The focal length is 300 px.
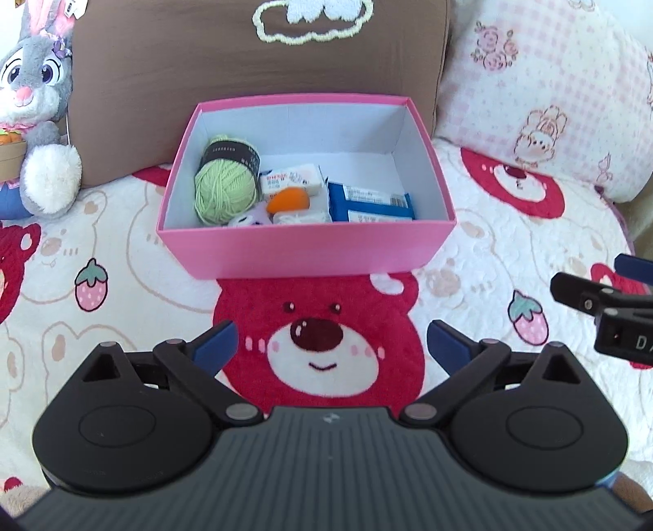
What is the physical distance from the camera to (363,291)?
345 mm

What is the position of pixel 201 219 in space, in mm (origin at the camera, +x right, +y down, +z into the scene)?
(-157, -40, 352)

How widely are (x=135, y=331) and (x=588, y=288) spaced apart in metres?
0.418

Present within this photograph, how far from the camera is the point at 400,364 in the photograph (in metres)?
0.302

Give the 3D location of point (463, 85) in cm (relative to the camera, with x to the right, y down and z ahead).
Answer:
(20.8, -25.8, 38.8)

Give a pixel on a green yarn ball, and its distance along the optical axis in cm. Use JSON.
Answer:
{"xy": [223, 190], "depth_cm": 32.9}

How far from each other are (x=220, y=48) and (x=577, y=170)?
670 millimetres

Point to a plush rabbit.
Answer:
(35, 98)

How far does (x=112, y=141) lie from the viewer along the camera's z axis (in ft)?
1.171

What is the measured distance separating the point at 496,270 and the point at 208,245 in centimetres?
35.3

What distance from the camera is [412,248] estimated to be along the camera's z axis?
12.09 inches

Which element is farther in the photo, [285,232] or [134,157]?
[134,157]

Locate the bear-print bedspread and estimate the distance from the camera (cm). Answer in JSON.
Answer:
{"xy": [123, 253], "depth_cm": 34.6}

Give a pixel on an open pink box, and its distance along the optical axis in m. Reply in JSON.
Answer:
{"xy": [304, 249], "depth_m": 0.293}

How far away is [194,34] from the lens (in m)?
0.303

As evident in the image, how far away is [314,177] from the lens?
15.56 inches

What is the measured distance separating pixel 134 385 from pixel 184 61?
16.38 inches

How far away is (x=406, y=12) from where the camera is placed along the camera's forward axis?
29.4cm

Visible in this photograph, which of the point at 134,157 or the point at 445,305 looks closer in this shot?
the point at 445,305

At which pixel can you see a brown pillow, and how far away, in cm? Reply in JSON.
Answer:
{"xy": [245, 82], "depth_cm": 34.6}

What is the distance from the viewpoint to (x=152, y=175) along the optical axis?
413 mm

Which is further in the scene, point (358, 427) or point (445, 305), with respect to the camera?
point (445, 305)
